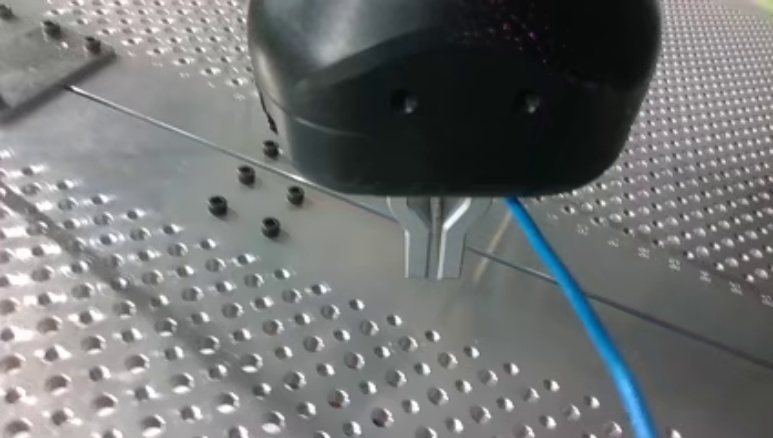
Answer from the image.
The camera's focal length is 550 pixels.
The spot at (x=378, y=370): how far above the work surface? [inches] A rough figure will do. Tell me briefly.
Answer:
It's 0 in up.
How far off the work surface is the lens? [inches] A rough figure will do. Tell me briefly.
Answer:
It's 9 in up.
